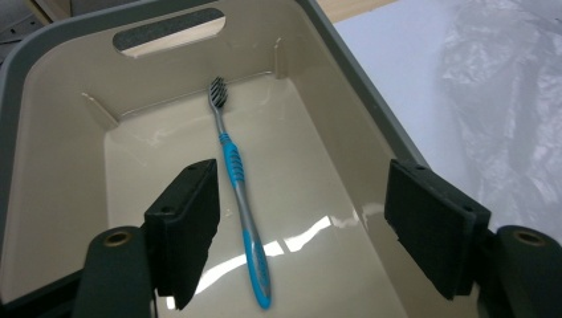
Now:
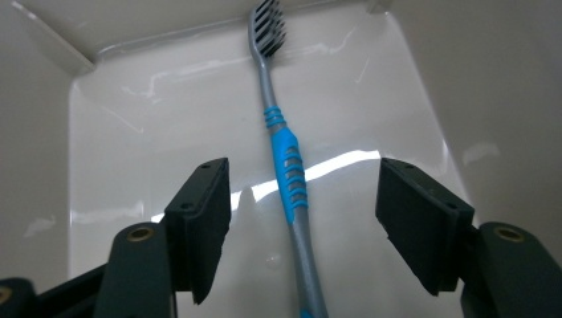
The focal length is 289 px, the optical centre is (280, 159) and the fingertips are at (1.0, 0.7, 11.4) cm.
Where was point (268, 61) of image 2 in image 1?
[220, 110]
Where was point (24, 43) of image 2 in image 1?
[85, 112]
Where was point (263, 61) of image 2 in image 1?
[217, 110]
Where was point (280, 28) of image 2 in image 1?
[224, 92]
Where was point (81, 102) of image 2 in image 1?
[111, 145]
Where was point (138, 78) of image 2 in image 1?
[144, 129]
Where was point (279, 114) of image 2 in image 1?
[226, 136]
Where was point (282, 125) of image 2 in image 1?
[228, 140]
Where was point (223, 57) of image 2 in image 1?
[194, 111]
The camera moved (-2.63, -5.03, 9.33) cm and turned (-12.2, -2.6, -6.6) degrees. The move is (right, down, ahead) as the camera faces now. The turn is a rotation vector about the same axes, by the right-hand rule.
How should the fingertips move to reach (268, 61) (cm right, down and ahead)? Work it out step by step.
Same point in image 1: (220, 110)
Lens distortion: small
Without the rotation = (220, 110) rotated by (12.2, 2.6, 6.6) degrees = (240, 38)
Shift in x = 240 - 268 = -28 px
Pixels from centre = 240 - 280 = -40 px
Depth = (focal length * move right - pixels from centre * move ahead) / shift = (289 * (-2.63) - (-40) * 9.33) / (-28) = (-760.07 - (-373.2)) / (-28) = -386.87 / (-28) = 13.8 cm
Right of the camera = (x - centre x) * depth / focal length = (268 - 280) * 13.8 / 289 = -0.6 cm
Down from the camera = (y - centre y) * depth / focal length = (61 - 159) * 13.8 / 289 = -4.7 cm
Offset = (right, down, depth) - fingertips = (-0.6, -4.7, 13.8) - (1.0, 0.7, 11.4) = (-1.6, -5.4, 2.4) cm
Between the fingers? no
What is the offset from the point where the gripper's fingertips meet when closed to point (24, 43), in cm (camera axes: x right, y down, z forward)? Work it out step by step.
Same point in image 1: (85, 112)
Lens distortion: small
Without the rotation = (85, 112) rotated by (12.2, 2.6, 6.6) degrees = (102, 25)
Shift in x = 102 - 24 = 78 px
Pixels from centre = 102 - 280 = -178 px
Depth = (focal length * move right - pixels from centre * move ahead) / shift = (289 * (-2.63) - (-178) * 9.33) / 78 = (-760.07 - (-1660.74)) / 78 = 900.67 / 78 = 11.5 cm
Right of the camera = (x - centre x) * depth / focal length = (24 - 280) * 11.5 / 289 = -10.2 cm
Down from the camera = (y - centre y) * depth / focal length = (43 - 159) * 11.5 / 289 = -4.6 cm
Offset = (right, down, depth) - fingertips = (-10.2, -4.6, 11.5) - (1.0, 0.7, 11.4) = (-11.2, -5.3, 0.1) cm
Between the fingers? no
